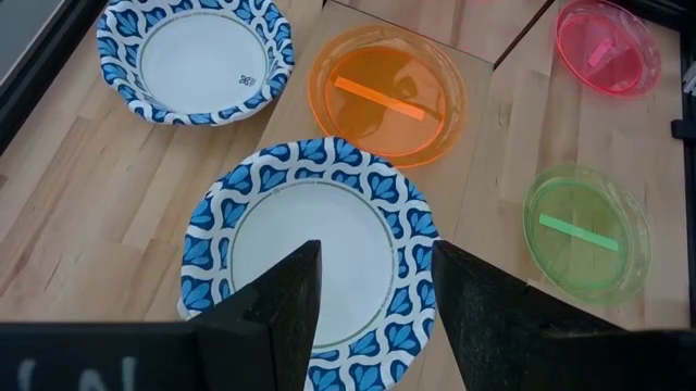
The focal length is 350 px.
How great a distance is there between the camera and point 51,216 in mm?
311

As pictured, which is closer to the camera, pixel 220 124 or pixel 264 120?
pixel 220 124

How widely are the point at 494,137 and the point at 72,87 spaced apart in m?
0.454

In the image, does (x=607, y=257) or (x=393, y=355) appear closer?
(x=393, y=355)

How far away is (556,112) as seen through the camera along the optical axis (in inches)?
17.35

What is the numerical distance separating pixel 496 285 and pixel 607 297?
1.324ft

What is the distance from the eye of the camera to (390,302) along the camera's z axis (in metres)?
0.270

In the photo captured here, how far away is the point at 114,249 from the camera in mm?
312

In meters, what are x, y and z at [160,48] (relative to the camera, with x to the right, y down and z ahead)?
(-0.200, -0.158, 0.367)

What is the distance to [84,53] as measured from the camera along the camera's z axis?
0.360 metres

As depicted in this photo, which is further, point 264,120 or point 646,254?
point 646,254

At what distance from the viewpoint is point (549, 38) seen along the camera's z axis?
47.6 centimetres

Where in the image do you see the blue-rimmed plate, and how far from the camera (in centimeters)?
(352, 234), 28.6 centimeters

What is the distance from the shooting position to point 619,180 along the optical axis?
42.7cm

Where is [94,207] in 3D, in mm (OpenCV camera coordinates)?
(-234, 9, 319)

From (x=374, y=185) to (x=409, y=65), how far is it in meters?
0.158

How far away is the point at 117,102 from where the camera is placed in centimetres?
35.0

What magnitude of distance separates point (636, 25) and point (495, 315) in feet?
2.097
